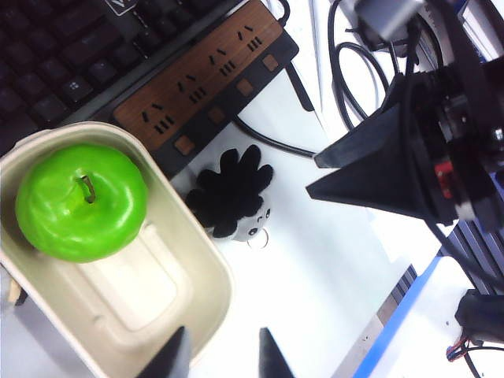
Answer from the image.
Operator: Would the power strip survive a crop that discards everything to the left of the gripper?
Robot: no
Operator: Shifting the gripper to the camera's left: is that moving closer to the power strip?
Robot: yes
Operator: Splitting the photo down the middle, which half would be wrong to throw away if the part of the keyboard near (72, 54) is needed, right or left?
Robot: left
